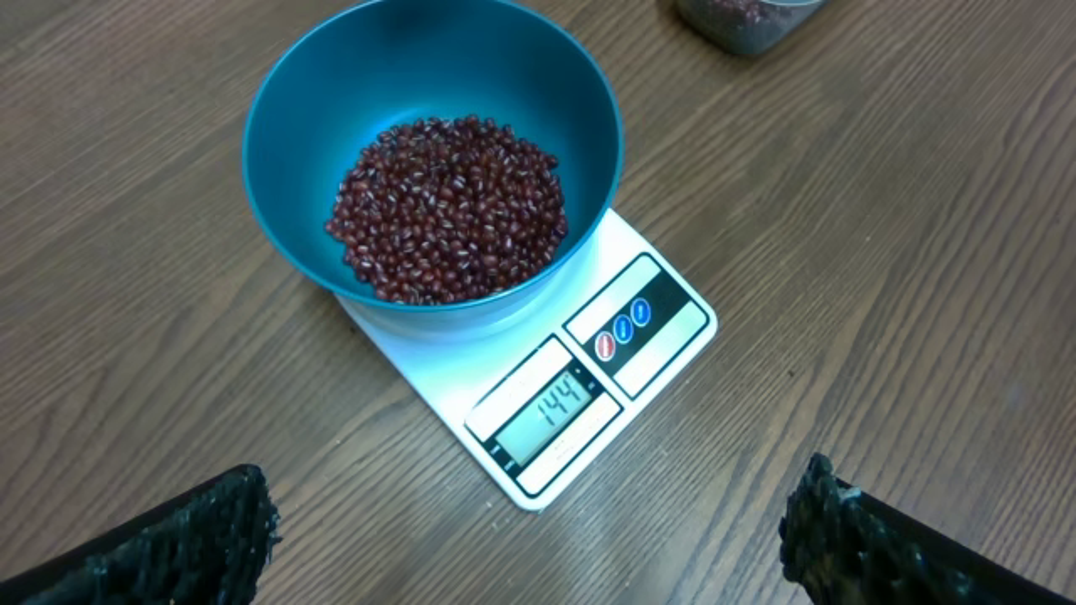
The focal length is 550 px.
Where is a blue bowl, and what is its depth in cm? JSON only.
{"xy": [409, 59], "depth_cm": 29.3}
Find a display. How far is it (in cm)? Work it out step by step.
Location: (555, 405)
Edge pixels: (508, 452), (579, 382)
Size in pixels = sqrt((579 - 508)**2 + (452 - 382)**2) = 100 px
Actual size ~ 5.2 cm
Depth = focal length * actual size / size in pixels = 550 * 5.2 / 100 = 28.6 cm
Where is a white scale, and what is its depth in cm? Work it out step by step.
Location: (535, 380)
Edge pixels: (434, 410), (636, 234)
Size in pixels = sqrt((636 - 434)**2 + (410 - 234)**2) = 268 px
Actual size ~ 15.1 cm
Depth = focal length * actual size / size in pixels = 550 * 15.1 / 268 = 31.0 cm
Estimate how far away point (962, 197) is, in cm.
36.4
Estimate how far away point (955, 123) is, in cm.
38.5
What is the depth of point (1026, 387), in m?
0.321
